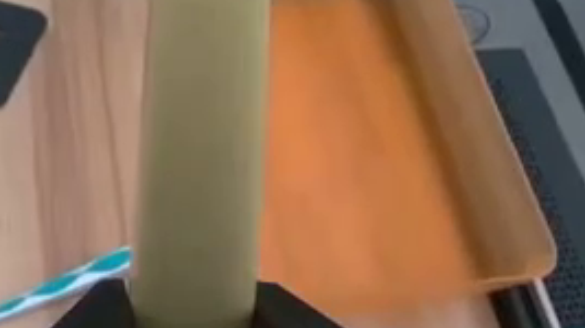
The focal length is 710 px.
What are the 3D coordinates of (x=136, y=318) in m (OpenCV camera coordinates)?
(-0.021, 0.021, 0.094)

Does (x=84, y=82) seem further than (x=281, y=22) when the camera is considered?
No

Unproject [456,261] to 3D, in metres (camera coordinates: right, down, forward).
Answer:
(0.101, 0.063, 0.486)

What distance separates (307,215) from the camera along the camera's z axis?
46.7 centimetres

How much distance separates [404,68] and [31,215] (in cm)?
28.5

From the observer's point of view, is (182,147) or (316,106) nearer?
(182,147)

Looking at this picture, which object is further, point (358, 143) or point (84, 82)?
point (358, 143)

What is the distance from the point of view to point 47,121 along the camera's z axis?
43.8 cm

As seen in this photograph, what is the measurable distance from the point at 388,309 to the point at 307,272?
2.08 inches

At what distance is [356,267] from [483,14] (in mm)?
1525

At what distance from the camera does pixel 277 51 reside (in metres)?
0.52

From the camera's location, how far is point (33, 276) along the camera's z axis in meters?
0.39

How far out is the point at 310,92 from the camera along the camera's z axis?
20.21 inches

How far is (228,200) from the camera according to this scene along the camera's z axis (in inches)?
3.55

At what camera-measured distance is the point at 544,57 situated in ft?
6.09

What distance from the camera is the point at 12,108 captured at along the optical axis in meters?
0.43

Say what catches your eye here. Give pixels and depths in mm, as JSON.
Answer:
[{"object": "pale yellow handle", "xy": [200, 143], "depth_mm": 86}]

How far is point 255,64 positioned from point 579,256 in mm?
705
